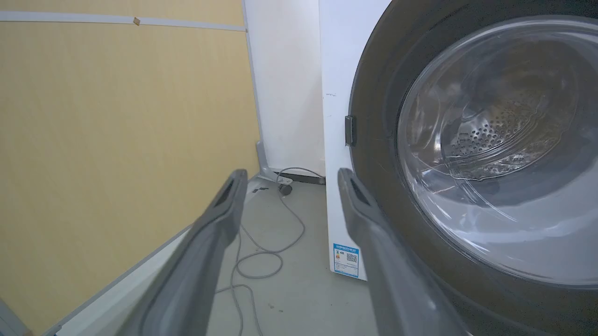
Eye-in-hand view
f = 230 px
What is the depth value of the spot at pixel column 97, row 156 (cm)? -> 57.9
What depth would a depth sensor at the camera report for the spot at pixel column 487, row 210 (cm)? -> 43.7
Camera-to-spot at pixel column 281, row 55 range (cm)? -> 102.5
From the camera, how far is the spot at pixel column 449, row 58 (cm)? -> 37.0
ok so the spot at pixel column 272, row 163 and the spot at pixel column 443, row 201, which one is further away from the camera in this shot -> spot at pixel column 272, row 163
